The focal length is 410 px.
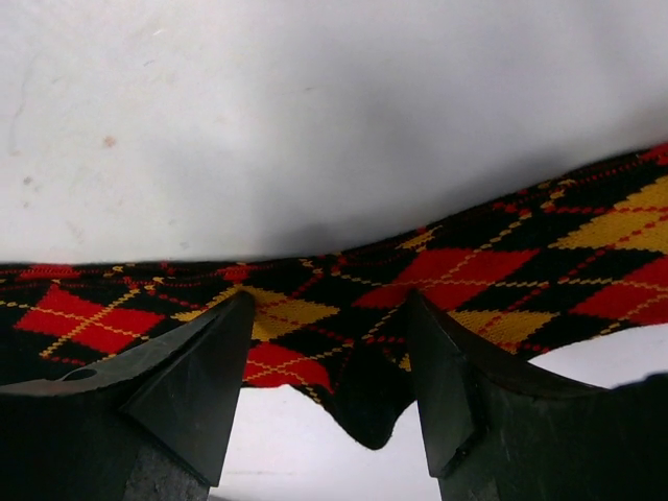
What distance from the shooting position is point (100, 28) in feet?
0.301

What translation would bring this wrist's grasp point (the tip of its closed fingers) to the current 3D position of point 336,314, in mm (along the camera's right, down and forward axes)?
(3, 5, -1)

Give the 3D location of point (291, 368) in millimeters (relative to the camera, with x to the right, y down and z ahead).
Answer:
(-21, 49, 167)

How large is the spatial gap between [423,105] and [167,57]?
0.207ft

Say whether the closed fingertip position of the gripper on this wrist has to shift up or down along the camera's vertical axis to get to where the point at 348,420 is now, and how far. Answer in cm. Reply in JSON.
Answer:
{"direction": "down", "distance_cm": 5.4}

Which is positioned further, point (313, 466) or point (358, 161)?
point (313, 466)

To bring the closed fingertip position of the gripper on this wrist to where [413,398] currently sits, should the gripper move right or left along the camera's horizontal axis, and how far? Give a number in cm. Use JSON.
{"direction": "right", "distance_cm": 3.5}

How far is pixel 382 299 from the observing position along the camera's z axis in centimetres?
14.5

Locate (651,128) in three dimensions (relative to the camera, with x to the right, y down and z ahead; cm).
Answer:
(8.3, -3.2, 10.9)

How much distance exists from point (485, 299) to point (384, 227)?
0.045m

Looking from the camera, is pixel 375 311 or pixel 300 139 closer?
pixel 300 139

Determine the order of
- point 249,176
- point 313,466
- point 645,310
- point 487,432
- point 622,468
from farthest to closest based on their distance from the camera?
point 313,466, point 645,310, point 249,176, point 487,432, point 622,468

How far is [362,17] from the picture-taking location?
90 mm

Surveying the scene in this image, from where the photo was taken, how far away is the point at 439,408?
0.095 meters

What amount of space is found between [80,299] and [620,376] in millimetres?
240

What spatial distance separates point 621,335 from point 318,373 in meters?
0.131

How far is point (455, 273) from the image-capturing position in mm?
137

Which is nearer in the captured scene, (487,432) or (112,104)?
(487,432)

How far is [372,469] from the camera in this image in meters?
0.286

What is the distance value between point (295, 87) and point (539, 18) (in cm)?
5.7

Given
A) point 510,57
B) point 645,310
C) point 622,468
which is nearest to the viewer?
point 622,468

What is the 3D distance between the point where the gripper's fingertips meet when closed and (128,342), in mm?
79

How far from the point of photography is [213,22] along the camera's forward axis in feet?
0.298

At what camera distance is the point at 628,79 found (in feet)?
0.327

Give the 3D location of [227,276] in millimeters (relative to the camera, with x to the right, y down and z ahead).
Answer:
(-40, 9, 141)

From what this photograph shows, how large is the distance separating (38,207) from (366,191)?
10.2 cm

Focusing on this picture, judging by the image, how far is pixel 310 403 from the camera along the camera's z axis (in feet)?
0.710
